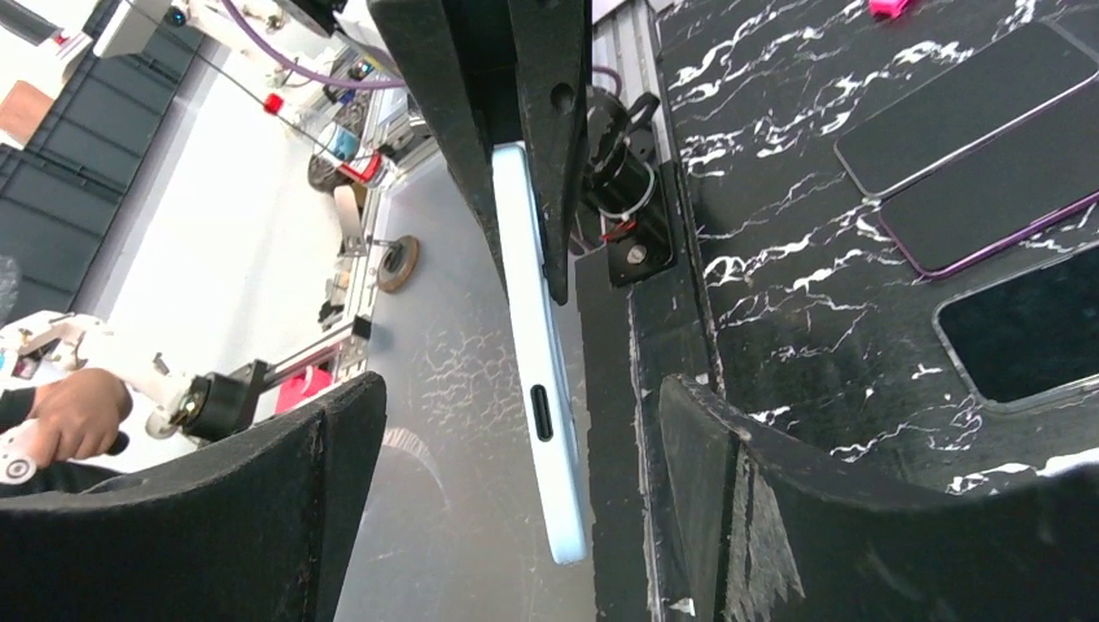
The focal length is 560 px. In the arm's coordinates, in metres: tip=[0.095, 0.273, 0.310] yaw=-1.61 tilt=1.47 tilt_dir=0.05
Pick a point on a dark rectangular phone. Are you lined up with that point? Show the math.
Dark rectangular phone: pixel (1008, 188)
Where the gripper would land if lowered vertically: (837, 542)
Offset right in the picture ≈ 0.161 m
Offset up in the picture ≈ 0.190 m
Picture right, in the arm's axes = (cos(yaw), sin(yaw)) = (cos(-1.61), sin(-1.61)) = (-0.039, -0.999)
Picture up, in the arm's axes = (-sin(yaw), cos(yaw)) = (0.999, -0.039)
Move = offset right × picture right + offset up × picture up = 0.161 × (-0.039, -0.999) + 0.190 × (0.999, -0.039) = (0.184, -0.168) m
New position = tip + move = (0.095, 0.273) + (0.184, -0.168) = (0.279, 0.105) m
Distance to move = √(0.184² + (-0.168)²) = 0.249 m
Lined up (within 0.02 m)? 0.249 ≥ 0.02, so no
